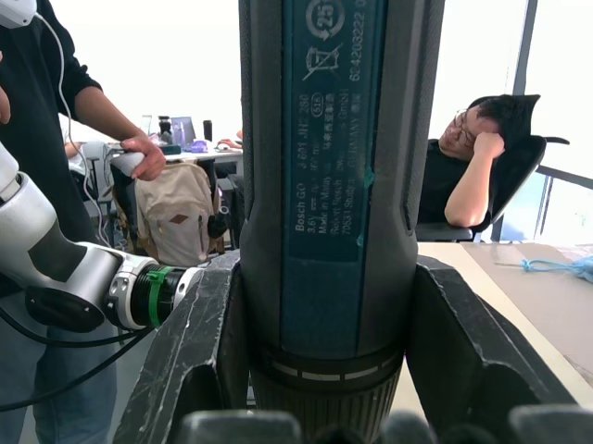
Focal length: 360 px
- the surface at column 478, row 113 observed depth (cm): 105.3
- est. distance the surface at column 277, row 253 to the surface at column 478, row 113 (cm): 115.9
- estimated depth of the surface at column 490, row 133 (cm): 103.0
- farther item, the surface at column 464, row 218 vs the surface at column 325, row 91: surface at column 464, row 218
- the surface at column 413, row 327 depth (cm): 7.9
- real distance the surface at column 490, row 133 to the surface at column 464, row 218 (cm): 25.6
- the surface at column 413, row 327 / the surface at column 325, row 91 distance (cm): 5.3
